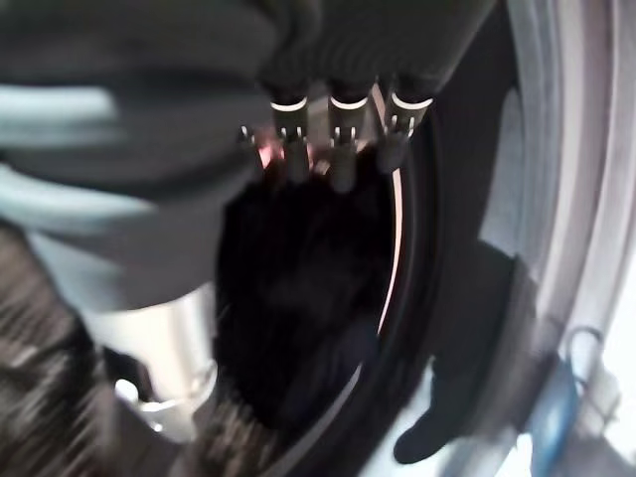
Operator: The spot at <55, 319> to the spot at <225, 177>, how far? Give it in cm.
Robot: 13.1 centimetres
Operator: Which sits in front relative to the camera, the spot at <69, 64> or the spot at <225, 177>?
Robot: the spot at <69, 64>
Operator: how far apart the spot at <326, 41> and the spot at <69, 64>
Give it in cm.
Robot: 4.5 centimetres
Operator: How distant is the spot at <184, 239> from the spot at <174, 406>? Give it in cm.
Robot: 6.0 centimetres
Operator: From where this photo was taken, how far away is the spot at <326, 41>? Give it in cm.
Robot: 6.3 centimetres
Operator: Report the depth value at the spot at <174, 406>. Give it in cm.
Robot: 10.1 centimetres
